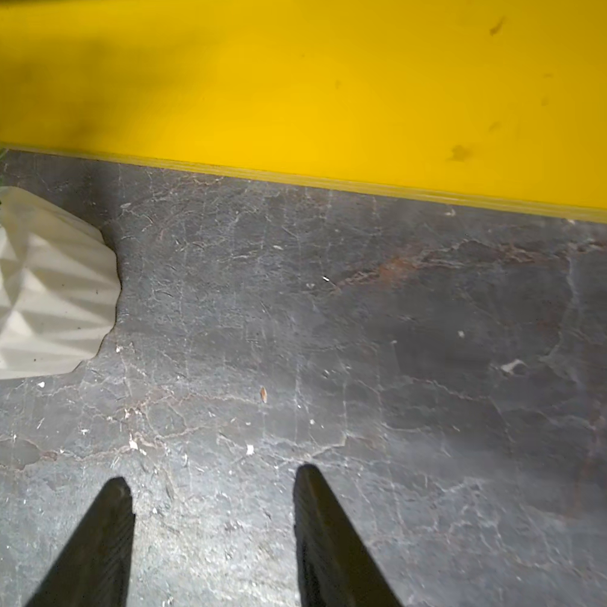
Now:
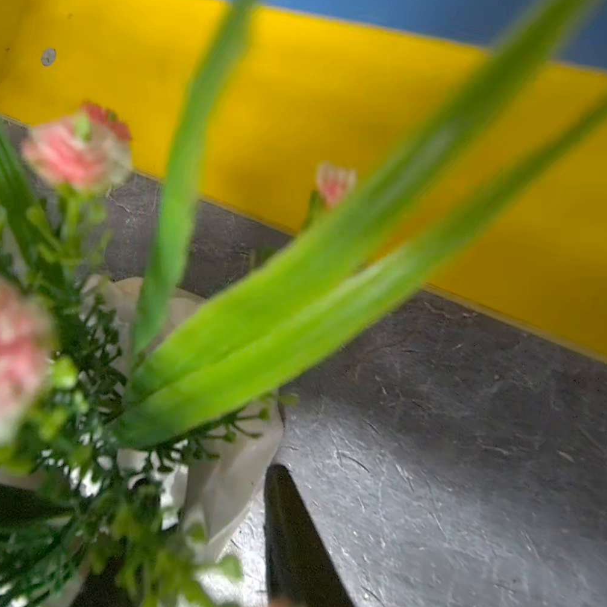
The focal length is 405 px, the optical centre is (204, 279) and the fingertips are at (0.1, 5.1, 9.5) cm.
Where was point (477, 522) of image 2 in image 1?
[235, 306]
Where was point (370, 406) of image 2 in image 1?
[170, 255]
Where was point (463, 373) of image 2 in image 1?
[219, 216]
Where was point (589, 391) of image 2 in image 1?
[285, 204]
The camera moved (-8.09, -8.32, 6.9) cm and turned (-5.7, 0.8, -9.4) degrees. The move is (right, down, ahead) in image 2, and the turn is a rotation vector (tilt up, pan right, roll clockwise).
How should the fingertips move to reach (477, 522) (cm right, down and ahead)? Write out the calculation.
In image 1: (235, 306)
Lens distortion: small
Corrected for the turn = (235, 306) rotated by (5.7, -0.8, 9.4) degrees = (228, 270)
Parallax in y = 270 - 522 = -252 px
Pixels from centre = 270 - 279 = -9 px
Depth = (focal length * move down - pixels from centre * move ahead) / parallax = (405 * (-8.32) - (-9) * 6.9) / (-252) = (-3369.6 - (-62.1)) / (-252) = -3307.5 / (-252) = 13.1 cm
Right of the camera ≈ 8.9 cm
Down from the camera ≈ 7.4 cm
Offset = (right, down, depth) - fingertips = (8.9, 7.4, 13.1) - (0.1, 5.1, 9.5) = (8.8, 2.3, 3.6) cm
Between the fingers? no
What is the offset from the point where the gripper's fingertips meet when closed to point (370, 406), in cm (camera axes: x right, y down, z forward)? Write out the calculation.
In image 1: (170, 255)
Lens distortion: small
Corrected for the turn = (170, 255) rotated by (5.7, -0.8, 9.4) degrees = (172, 209)
Parallax in x = 172 - 370 = -198 px
Pixels from centre = 172 - 204 = -32 px
Depth = (focal length * move right - pixels from centre * move ahead) / parallax = (405 * (-8.09) - (-32) * 6.9) / (-198) = (-3276.45 - (-220.8)) / (-198) = -3055.65 / (-198) = 15.4 cm
Right of the camera ≈ 6.4 cm
Down from the camera ≈ 4.6 cm
Offset = (right, down, depth) - fingertips = (6.4, 4.6, 15.4) - (0.1, 5.1, 9.5) = (6.3, -0.5, 5.9) cm
Between the fingers? no
